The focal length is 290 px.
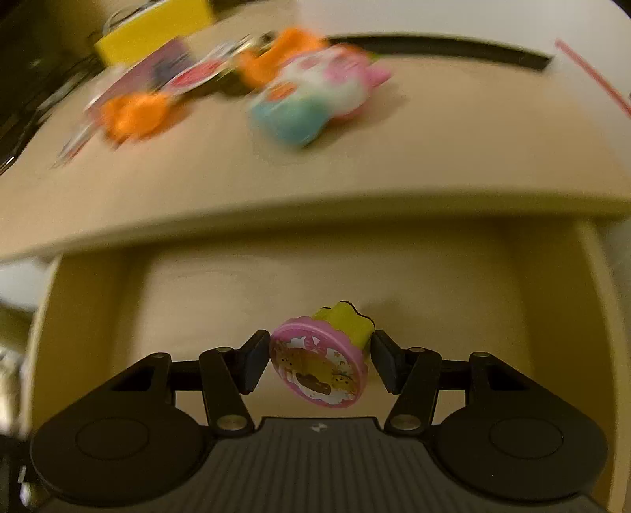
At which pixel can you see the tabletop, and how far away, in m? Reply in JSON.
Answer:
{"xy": [434, 157], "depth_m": 0.105}

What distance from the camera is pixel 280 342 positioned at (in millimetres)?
123

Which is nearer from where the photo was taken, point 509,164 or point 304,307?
point 509,164

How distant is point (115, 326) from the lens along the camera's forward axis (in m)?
0.224

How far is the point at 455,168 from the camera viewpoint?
102 mm

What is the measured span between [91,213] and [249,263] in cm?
12.8

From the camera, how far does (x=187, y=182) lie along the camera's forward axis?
0.406 feet

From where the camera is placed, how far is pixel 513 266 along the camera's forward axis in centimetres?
19.8

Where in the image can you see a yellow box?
[154, 28]

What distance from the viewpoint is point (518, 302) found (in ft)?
0.612

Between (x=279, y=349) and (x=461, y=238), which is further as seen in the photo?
(x=461, y=238)

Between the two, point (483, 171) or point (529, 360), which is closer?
point (483, 171)

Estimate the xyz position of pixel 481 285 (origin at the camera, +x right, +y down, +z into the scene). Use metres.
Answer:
(0.120, 0.010, 0.196)

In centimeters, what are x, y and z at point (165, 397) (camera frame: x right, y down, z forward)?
(-4.0, 3.2, 6.3)

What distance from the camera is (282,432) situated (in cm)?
5.6

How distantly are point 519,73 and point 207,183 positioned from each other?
0.668 feet

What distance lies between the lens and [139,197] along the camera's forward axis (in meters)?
0.128

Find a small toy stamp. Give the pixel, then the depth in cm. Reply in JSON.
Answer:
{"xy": [315, 371], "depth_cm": 12.0}

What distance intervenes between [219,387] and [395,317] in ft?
0.486

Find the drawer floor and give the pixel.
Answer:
(552, 296)

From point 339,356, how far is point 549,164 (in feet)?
0.414
